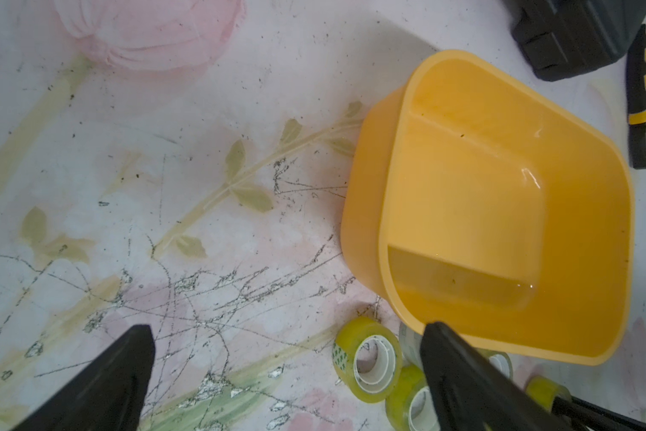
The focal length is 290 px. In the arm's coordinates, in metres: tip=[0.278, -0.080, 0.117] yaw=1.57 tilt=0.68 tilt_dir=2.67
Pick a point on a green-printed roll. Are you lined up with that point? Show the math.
Green-printed roll: at (410, 410)
Going straight down, the gripper lands at: (237, 280)
Gap right in the picture ≈ 0.124 m
Gap up in the picture ≈ -0.091 m
Picture right, in the arm's axes = (cos(yaw), sin(yaw)) = (cos(1.57), sin(1.57)) = (0.001, 1.000)
Picture up, in the arm's axes = (-sin(yaw), cos(yaw)) = (-1.000, 0.001)
Move = gap right × picture right + gap up × picture up = 0.124 × (0.001, 1.000) + (-0.091) × (-1.000, 0.001) = (0.091, 0.124) m
Target = tip + move = (0.278, -0.080) + (0.091, 0.124) = (0.369, 0.044) m
Distance to move = √(0.091² + 0.124²) = 0.154 m
Lined up (within 0.02 m)? 0.154 ≥ 0.02, so no
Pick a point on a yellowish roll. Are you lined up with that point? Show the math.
Yellowish roll: at (362, 334)
Going straight down, the gripper lands at: (237, 280)
Gap right in the picture ≈ 0.085 m
Gap up in the picture ≈ -0.037 m
Picture right, in the arm's axes = (cos(yaw), sin(yaw)) = (cos(1.57), sin(1.57)) = (0.001, 1.000)
Picture up, in the arm's axes = (-sin(yaw), cos(yaw)) = (-1.000, 0.001)
Move = gap right × picture right + gap up × picture up = 0.085 × (0.001, 1.000) + (-0.037) × (-1.000, 0.001) = (0.037, 0.085) m
Target = tip + move = (0.278, -0.080) + (0.037, 0.085) = (0.315, 0.005) m
Distance to move = √(0.037² + 0.085²) = 0.093 m
Lined up (within 0.02 m)? 0.093 ≥ 0.02, so no
